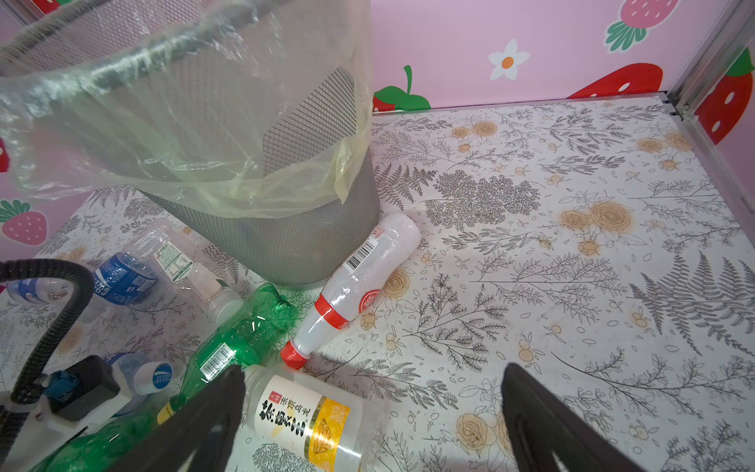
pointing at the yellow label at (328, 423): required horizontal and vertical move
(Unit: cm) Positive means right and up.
-3.6, -15.1
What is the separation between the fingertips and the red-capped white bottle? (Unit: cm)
20.3
